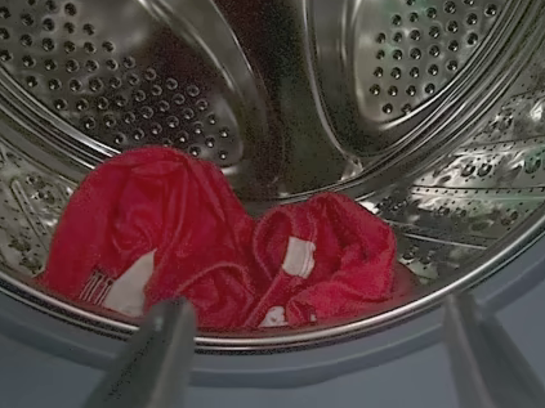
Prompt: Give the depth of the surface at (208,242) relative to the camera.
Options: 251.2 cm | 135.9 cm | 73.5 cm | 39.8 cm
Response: 39.8 cm

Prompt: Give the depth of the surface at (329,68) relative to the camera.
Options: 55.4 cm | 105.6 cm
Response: 55.4 cm

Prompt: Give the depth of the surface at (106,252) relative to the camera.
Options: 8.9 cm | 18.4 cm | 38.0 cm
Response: 38.0 cm

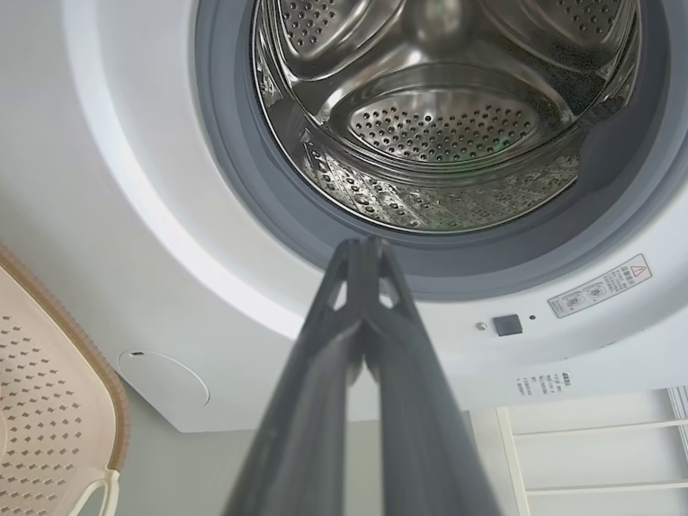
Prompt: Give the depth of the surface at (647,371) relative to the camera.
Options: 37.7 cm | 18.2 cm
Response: 37.7 cm

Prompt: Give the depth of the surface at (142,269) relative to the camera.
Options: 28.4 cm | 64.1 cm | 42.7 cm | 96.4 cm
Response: 42.7 cm

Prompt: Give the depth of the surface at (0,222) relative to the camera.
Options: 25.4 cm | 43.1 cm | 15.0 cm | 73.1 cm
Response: 43.1 cm

